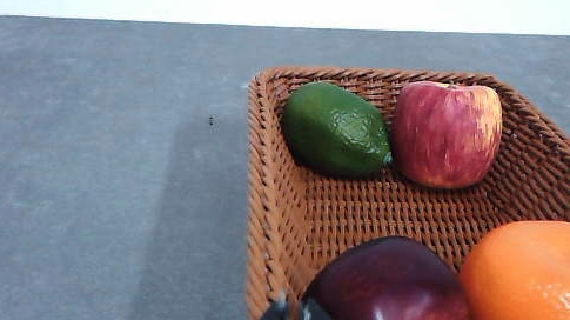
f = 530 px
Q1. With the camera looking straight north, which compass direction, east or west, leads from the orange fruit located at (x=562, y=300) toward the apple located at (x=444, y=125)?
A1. West

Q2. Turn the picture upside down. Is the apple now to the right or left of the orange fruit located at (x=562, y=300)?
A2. Right

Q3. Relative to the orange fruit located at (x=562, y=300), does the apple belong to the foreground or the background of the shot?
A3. The background

